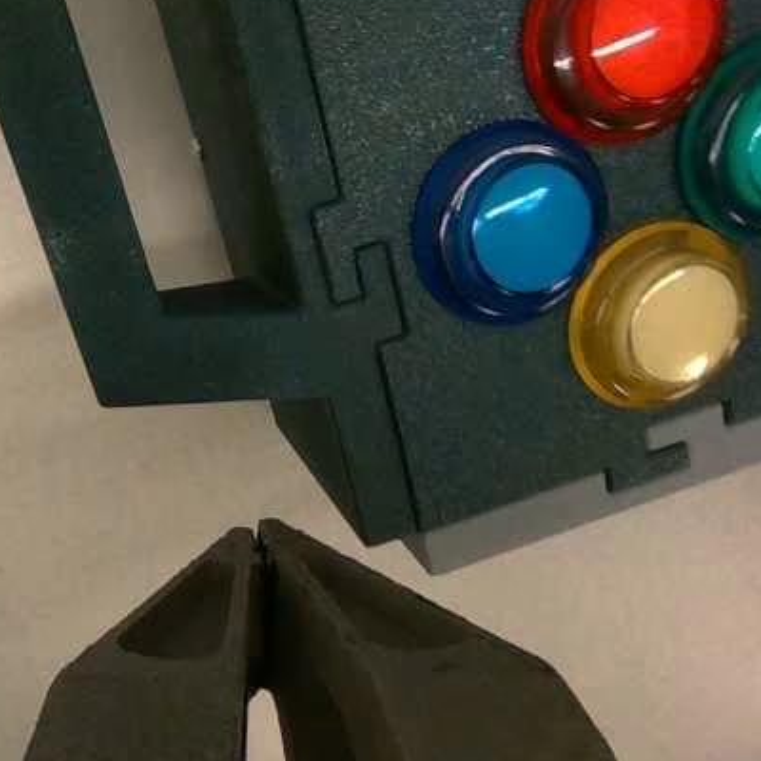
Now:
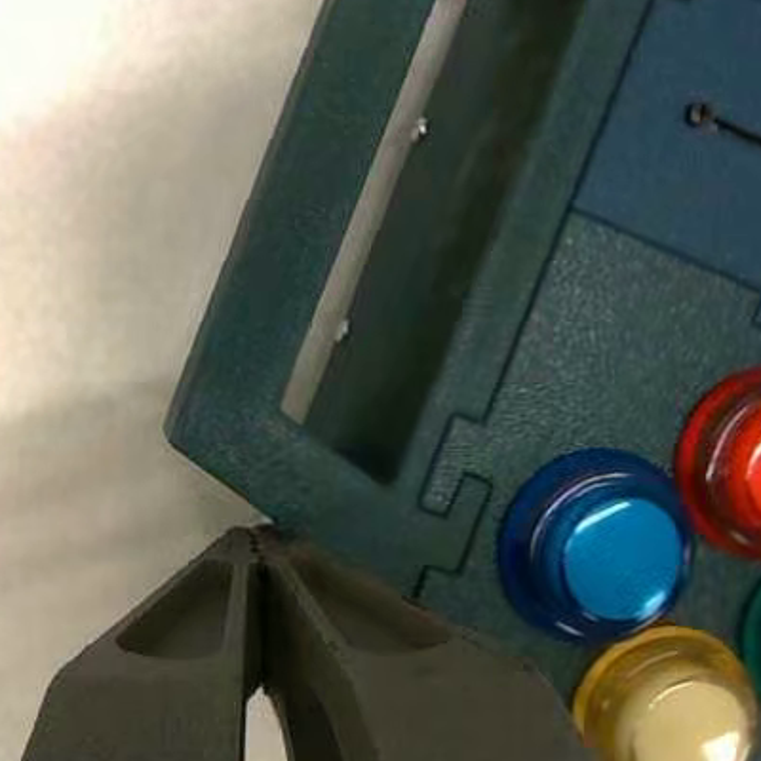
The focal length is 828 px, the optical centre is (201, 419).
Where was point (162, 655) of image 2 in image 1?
on the gripper
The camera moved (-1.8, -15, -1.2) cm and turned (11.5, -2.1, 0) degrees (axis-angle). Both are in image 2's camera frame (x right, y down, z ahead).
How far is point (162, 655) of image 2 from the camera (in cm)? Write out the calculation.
Match in image 1: it moves with the camera, so can't triangulate
Estimated depth: about 8.9 cm
